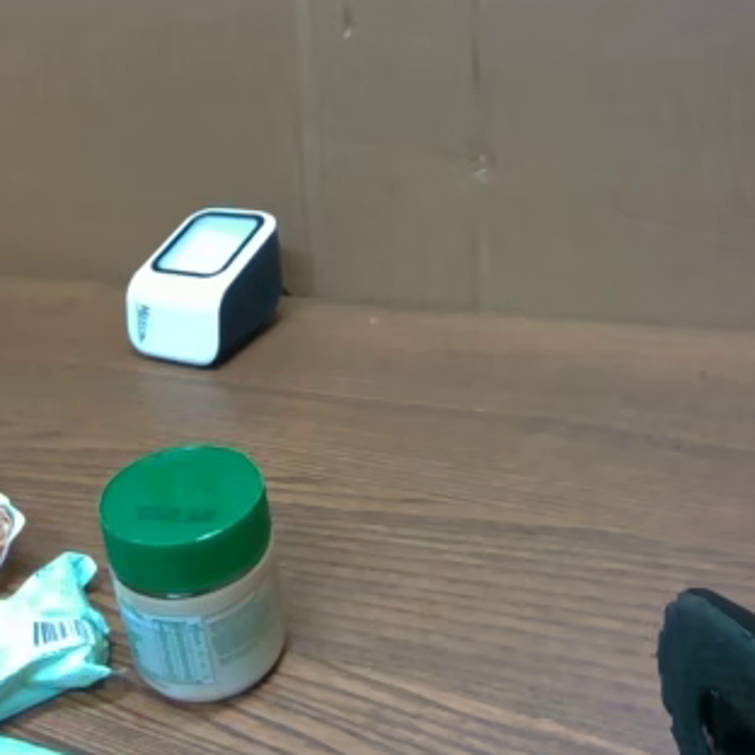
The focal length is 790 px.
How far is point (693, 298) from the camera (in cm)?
57.0
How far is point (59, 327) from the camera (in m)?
0.708
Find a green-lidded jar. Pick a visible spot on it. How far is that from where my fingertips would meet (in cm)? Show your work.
Where the fingertips would meet: at (284, 626), depth: about 9.5 cm
Green-lidded jar: at (182, 502), depth: about 30.4 cm
Forward = object depth - fingertip depth = 30.4 - 9.5 = 20.9 cm
Right of the fingertips: about -4.0 cm
Down from the fingertips: about 2.9 cm
Total distance = sqrt(forward^2 + right^2 + down^2) = sqrt(20.9^2 + (-4.0)^2 + 2.9^2) = 21.5 cm
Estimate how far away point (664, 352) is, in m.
0.544
